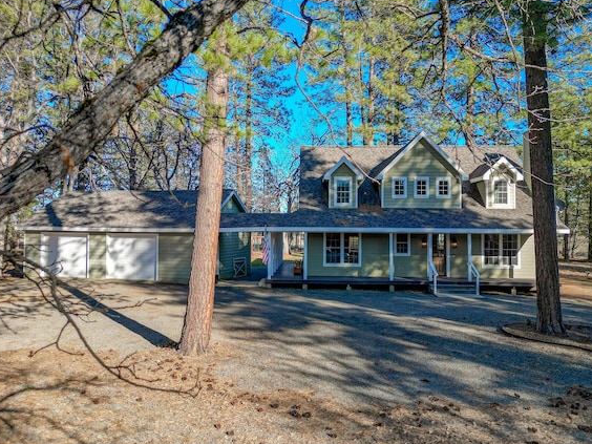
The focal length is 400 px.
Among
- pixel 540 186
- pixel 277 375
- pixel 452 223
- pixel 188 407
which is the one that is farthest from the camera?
pixel 452 223

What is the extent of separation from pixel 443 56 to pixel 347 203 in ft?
44.7

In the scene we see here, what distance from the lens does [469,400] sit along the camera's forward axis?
17.2ft

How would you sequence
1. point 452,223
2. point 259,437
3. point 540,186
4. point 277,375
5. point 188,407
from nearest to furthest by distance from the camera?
point 259,437 < point 188,407 < point 277,375 < point 540,186 < point 452,223

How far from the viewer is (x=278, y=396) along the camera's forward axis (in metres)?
5.40

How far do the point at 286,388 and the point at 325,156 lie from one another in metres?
16.2

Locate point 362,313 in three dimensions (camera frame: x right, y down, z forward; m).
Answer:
(1.86, 2.54, 11.22)

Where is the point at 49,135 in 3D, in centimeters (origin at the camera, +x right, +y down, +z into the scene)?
(-205, -72, 341)

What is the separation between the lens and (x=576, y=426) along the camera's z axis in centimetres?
448

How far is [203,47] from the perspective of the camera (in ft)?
13.4

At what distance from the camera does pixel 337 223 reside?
16.2m

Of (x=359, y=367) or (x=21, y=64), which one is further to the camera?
(x=21, y=64)

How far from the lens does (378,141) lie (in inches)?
1042

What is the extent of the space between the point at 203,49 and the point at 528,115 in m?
7.35

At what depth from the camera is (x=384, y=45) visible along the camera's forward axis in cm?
573

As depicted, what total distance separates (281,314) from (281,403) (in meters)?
5.91

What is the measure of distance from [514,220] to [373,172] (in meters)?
6.28

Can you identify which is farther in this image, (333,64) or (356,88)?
(356,88)

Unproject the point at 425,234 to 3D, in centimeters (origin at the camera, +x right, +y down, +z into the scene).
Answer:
(558, 54, 1723)

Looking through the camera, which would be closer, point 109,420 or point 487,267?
point 109,420

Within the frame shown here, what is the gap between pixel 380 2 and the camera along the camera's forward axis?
4705 millimetres

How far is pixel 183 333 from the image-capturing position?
23.5 feet

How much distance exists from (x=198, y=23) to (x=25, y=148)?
122 cm
